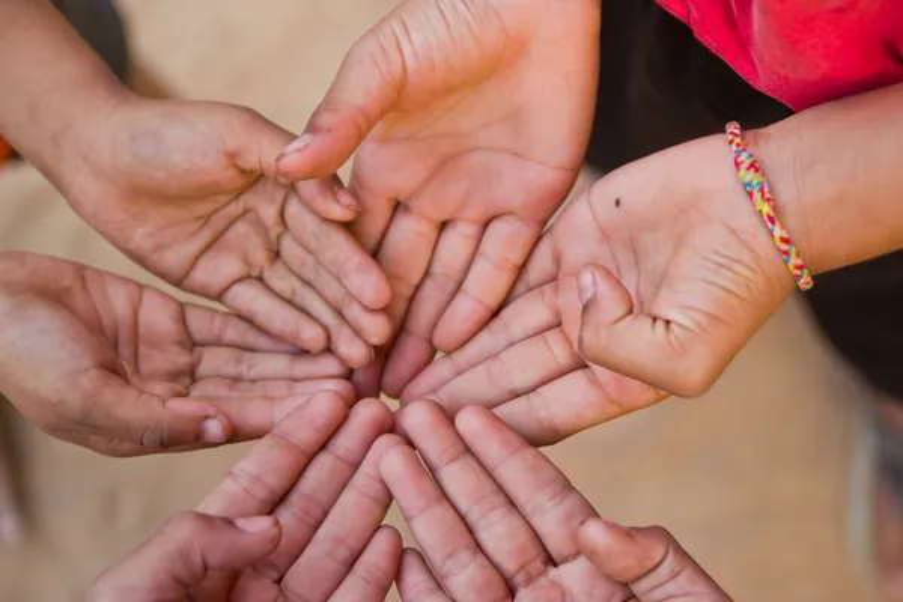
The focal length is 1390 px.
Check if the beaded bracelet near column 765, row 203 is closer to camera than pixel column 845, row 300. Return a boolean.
True
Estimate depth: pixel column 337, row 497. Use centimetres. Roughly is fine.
47
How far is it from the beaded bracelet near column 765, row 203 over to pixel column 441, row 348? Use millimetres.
132
